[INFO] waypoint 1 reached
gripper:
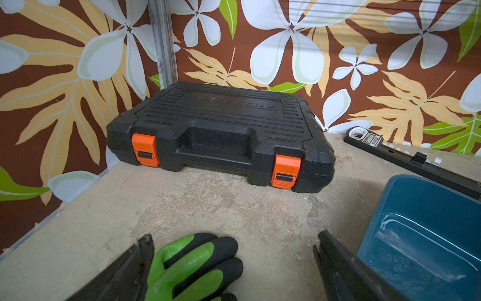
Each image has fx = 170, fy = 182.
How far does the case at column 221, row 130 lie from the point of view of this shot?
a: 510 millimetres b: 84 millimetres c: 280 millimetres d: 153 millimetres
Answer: c: 280 millimetres
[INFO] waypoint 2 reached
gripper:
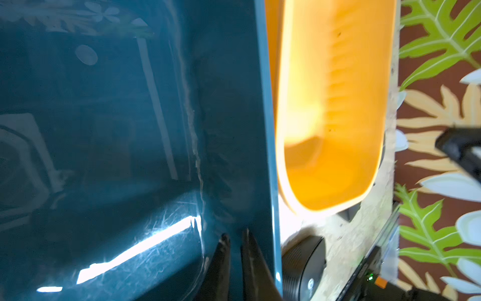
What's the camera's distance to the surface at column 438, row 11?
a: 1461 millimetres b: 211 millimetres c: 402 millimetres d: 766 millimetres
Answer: c: 402 millimetres
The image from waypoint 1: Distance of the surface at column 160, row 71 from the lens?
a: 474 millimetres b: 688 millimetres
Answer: a: 474 millimetres
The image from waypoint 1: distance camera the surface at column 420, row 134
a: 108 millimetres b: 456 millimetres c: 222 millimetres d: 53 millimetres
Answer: b: 456 millimetres
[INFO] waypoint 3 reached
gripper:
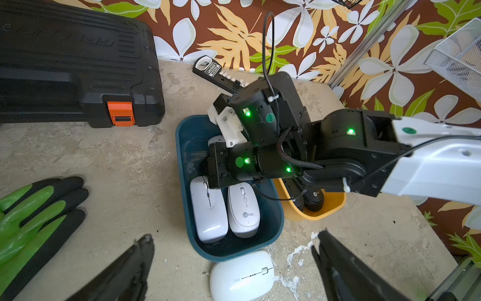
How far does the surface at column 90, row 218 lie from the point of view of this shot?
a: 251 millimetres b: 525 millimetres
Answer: a: 251 millimetres
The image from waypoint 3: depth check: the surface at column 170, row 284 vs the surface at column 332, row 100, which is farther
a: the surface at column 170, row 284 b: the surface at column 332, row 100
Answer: b: the surface at column 332, row 100
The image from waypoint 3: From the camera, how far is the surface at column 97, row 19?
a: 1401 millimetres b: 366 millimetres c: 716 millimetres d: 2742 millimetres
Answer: b: 366 millimetres
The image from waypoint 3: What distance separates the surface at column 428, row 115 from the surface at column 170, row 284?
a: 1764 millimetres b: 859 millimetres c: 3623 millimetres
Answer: b: 859 millimetres
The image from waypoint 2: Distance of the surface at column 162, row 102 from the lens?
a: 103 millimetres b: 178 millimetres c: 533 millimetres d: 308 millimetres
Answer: a: 103 millimetres
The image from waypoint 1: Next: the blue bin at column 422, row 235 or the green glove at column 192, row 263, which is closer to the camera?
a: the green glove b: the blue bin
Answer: a: the green glove
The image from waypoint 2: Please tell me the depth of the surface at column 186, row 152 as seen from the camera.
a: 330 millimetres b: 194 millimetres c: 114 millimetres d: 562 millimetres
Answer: c: 114 millimetres
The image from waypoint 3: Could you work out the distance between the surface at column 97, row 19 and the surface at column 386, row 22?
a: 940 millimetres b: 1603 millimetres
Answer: a: 940 millimetres
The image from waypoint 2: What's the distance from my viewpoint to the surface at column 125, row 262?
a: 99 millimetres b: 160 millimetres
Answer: a: 99 millimetres
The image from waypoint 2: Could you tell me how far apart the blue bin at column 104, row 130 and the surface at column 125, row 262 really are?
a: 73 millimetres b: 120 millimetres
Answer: a: 73 millimetres
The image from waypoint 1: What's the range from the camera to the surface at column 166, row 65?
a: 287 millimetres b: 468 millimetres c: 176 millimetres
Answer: b: 468 millimetres
